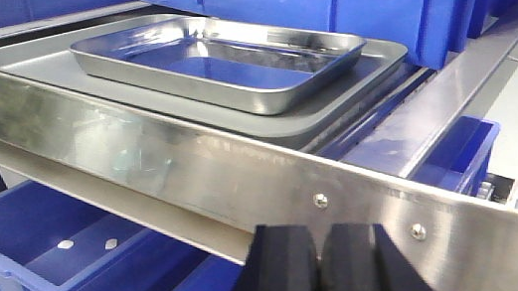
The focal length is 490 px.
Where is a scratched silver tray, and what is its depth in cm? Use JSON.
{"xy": [244, 67], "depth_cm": 49.5}
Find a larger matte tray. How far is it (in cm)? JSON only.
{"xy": [43, 60], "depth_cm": 48.5}
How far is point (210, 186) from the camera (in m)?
0.314
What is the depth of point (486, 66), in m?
0.406
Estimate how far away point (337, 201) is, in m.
0.264
